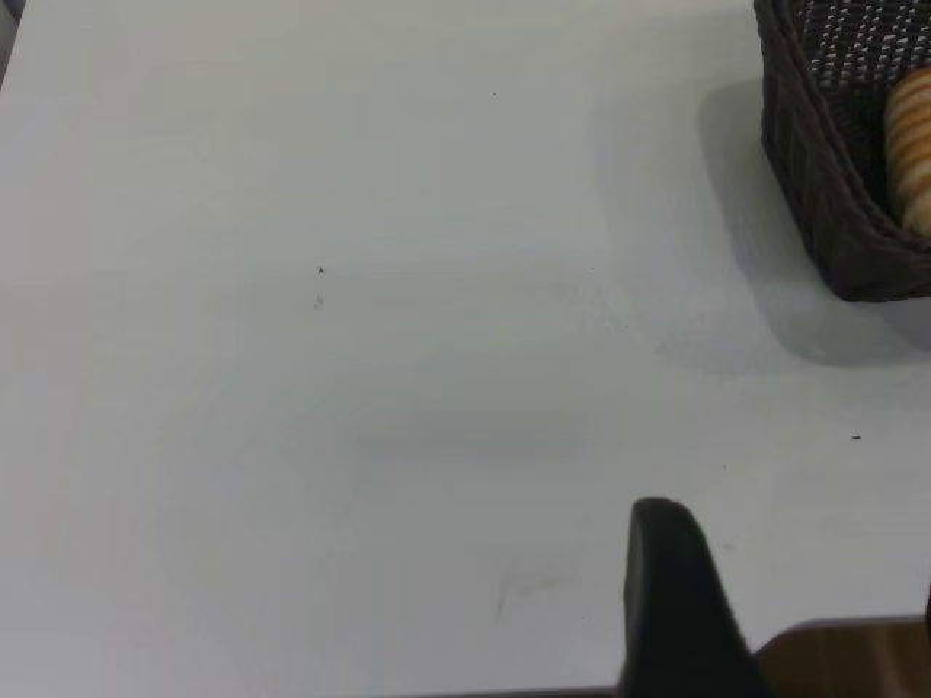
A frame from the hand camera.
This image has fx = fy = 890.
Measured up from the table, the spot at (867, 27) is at 2.9 cm.
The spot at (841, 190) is 9.3 cm above the table.
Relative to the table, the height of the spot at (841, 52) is 2.1 cm.
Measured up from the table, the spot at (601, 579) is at 0.0 cm.
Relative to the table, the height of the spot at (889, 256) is 9.2 cm.
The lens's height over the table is 43.6 cm.
